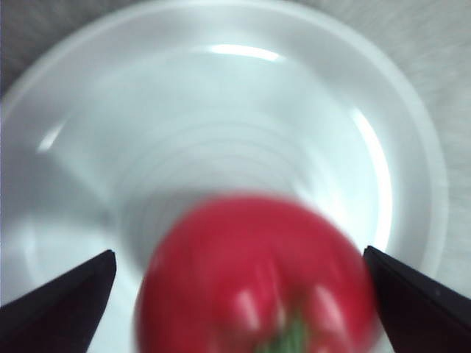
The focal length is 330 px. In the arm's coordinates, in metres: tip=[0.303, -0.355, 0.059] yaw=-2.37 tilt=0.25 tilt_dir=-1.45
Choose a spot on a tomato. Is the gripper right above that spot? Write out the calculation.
Tomato: pixel (257, 279)
Going straight down, the gripper lands at: (243, 257)
Offset right in the image ≈ 0.001 m
Offset up in the image ≈ 0.001 m
Image right, in the arm's axes = (cos(yaw), sin(yaw)) = (cos(-2.37), sin(-2.37)) = (-0.717, -0.697)
Image up, in the arm's axes = (-sin(yaw), cos(yaw)) = (0.697, -0.717)
Move = offset right × image right + offset up × image up = 0.001 × (-0.717, -0.697) + 0.001 × (0.697, -0.717) = (0.000, -0.001) m
Target = tip + move = (0.303, -0.355) + (0.000, -0.001) = (0.303, -0.356) m
Length of the move = √(0.000² + (-0.001)²) = 0.001 m
Lined up (within 0.02 m)? 0.001 < 0.02, so yes
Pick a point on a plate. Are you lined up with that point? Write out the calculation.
Plate: pixel (221, 110)
Going straight down, the gripper lands at: (243, 257)
Offset right in the image ≈ -0.005 m
Offset up in the image ≈ 0.054 m
Image right, in the arm's axes = (cos(yaw), sin(yaw)) = (cos(-2.37), sin(-2.37)) = (-0.717, -0.697)
Image up, in the arm's axes = (-sin(yaw), cos(yaw)) = (0.697, -0.717)
Move = offset right × image right + offset up × image up = -0.005 × (-0.717, -0.697) + 0.054 × (0.697, -0.717) = (0.041, -0.035) m
Target = tip + move = (0.303, -0.355) + (0.041, -0.035) = (0.344, -0.390) m
Length of the move = √(0.041² + (-0.035)²) = 0.054 m
Lined up (within 0.02 m)? 0.054 ≥ 0.02, so no
